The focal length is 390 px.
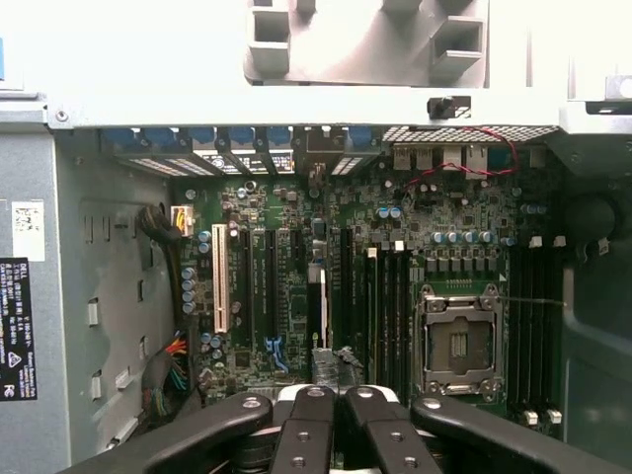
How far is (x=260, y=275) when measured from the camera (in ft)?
1.049

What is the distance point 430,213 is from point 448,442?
24.6 centimetres

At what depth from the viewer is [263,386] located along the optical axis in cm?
32.4

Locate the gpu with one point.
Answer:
[323, 340]

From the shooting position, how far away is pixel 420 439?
8.4cm

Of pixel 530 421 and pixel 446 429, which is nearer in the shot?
pixel 446 429

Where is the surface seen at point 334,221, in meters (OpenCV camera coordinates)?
(0.016, -0.016, 0.321)

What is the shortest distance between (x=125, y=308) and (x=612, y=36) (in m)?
0.456

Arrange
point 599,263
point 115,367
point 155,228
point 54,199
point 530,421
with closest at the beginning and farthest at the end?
1. point 54,199
2. point 115,367
3. point 155,228
4. point 599,263
5. point 530,421

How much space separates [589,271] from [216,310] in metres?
0.296

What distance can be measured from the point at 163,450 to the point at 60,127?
0.479 ft

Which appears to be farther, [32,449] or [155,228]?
[155,228]

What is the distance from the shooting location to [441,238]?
322 millimetres

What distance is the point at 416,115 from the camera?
170 millimetres

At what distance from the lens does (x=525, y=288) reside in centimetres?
32.8

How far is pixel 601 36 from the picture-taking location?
34.4 centimetres

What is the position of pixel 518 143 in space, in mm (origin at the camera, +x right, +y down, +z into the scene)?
(154, -74, 291)

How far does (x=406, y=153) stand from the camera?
0.303 metres
